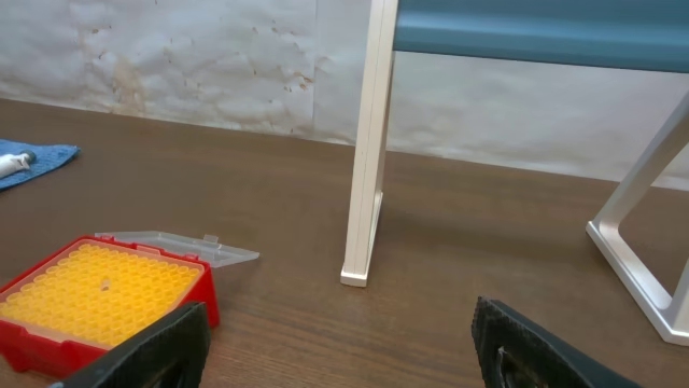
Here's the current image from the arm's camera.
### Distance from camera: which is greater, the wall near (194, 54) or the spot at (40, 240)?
Between the wall near (194, 54) and the spot at (40, 240), the one lying at greater depth is the wall near (194, 54).

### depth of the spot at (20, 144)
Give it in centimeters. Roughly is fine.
From where the picture was taken, the spot at (20, 144) is about 58cm away.

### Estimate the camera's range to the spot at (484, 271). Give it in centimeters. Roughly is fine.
The spot at (484, 271) lies at roughly 37cm from the camera.

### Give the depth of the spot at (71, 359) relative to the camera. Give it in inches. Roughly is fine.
Relative to the camera, the spot at (71, 359) sits at a depth of 9in.

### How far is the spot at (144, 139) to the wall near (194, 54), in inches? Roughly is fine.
Measured in 3D, the distance from the spot at (144, 139) to the wall near (194, 54) is 7in.

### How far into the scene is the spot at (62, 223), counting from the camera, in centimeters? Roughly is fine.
Relative to the camera, the spot at (62, 223) sits at a depth of 41cm.

